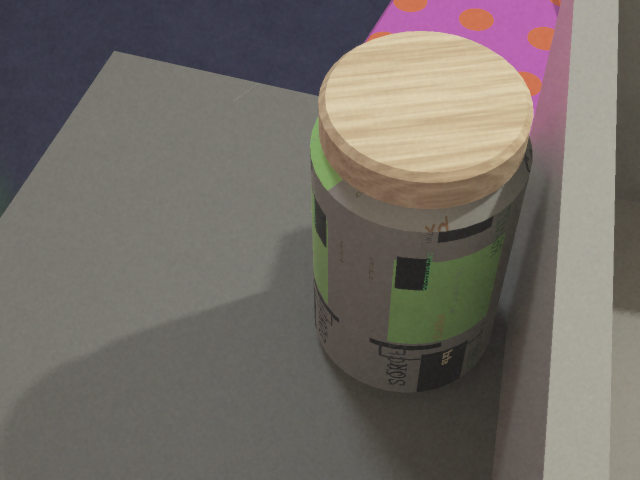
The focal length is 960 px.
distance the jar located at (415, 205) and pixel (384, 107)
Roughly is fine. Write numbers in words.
thirty millimetres
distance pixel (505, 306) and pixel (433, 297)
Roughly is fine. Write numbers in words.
eighty-five millimetres
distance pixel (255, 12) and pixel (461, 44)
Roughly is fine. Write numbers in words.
one thousand five hundred twenty-seven millimetres
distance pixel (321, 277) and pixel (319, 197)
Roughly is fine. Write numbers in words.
forty-one millimetres
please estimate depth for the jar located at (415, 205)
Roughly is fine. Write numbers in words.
two hundred sixty-seven millimetres
